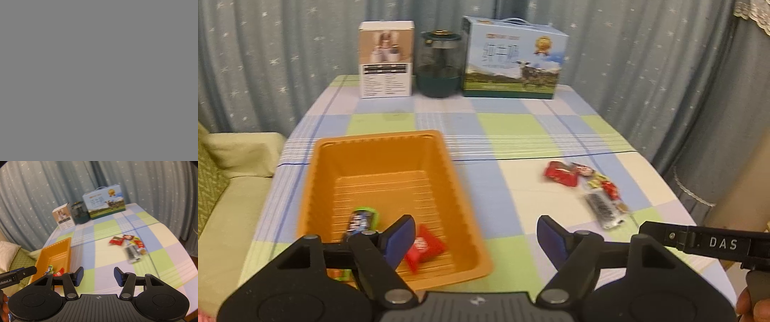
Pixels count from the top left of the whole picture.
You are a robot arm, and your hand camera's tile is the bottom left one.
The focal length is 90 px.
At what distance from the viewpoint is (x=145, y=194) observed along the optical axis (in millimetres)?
725

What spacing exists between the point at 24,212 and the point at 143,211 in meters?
1.27

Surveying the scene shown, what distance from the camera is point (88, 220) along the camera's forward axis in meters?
0.70

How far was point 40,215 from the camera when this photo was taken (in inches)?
33.75

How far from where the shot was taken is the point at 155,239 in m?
0.36

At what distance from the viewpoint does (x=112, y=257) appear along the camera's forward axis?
379 mm

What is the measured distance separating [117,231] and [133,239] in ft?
0.39

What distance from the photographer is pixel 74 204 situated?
24.61 inches

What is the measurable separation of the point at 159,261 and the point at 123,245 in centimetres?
17.9

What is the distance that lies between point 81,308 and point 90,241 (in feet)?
1.53

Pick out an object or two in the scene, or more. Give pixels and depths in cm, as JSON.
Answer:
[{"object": "table", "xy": [111, 228], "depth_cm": 53.3}]

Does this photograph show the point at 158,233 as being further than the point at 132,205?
No

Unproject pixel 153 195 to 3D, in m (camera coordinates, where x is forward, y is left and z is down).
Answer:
(0.739, -0.578, -0.536)

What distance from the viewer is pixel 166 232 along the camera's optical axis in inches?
14.51

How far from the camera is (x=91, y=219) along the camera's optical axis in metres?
0.71

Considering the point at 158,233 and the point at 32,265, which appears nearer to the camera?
the point at 158,233

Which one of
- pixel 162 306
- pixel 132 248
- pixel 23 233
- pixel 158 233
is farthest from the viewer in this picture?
pixel 23 233

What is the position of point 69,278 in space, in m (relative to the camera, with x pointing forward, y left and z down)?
(0.084, 0.029, 0.031)
